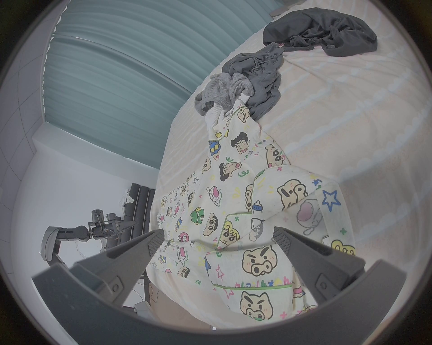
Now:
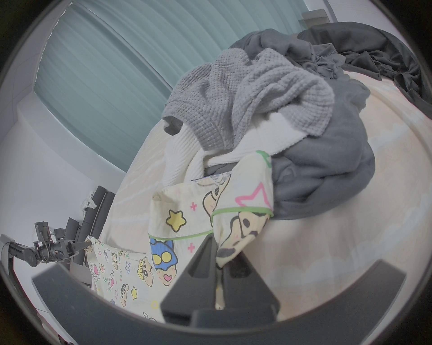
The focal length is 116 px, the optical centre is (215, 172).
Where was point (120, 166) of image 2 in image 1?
[149, 163]
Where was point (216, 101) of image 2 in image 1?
[224, 93]
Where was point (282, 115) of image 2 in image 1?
[242, 93]
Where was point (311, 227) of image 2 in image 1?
[259, 120]
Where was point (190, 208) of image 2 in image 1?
[223, 129]
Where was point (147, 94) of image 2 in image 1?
[160, 95]
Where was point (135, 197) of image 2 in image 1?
[184, 157]
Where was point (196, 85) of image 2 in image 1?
[215, 89]
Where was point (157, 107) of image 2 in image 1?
[171, 105]
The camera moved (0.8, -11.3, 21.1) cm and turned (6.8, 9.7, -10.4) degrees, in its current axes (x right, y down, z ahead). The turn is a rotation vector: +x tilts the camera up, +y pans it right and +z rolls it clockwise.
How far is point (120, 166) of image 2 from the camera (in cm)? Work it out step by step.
Same point in image 1: (149, 163)
Lens distortion: too large to triangulate
Depth by eye ≈ 167.6 cm
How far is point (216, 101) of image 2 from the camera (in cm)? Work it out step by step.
Same point in image 1: (224, 93)
Lens distortion: too large to triangulate
Depth by eye ≈ 8.4 cm
